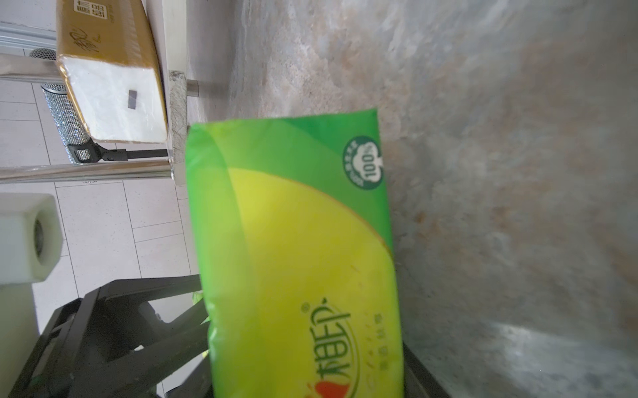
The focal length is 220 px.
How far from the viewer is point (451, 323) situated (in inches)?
3.43

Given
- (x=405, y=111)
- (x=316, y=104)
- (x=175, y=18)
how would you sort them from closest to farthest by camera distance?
(x=405, y=111)
(x=316, y=104)
(x=175, y=18)

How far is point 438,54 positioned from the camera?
7.6 centimetres

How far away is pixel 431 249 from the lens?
8.9 cm

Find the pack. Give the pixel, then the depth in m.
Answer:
(296, 241), 0.063 m

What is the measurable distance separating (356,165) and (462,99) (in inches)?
1.71

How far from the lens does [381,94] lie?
9.7cm

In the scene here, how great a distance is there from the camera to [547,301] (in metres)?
0.063

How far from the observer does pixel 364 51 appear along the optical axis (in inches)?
3.95

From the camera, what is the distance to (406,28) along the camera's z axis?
0.083 metres

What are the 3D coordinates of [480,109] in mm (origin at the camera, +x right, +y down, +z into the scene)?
(53, -29, 69)

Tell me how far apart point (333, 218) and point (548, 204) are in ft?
0.191

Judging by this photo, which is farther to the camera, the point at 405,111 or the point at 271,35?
the point at 271,35

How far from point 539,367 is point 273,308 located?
8.2 centimetres

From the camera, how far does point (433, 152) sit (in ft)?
0.271

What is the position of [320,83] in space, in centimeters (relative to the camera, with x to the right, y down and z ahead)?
(0.6, -6.8, 12.9)

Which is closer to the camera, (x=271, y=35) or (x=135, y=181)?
(x=271, y=35)

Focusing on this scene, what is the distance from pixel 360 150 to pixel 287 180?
0.022 metres
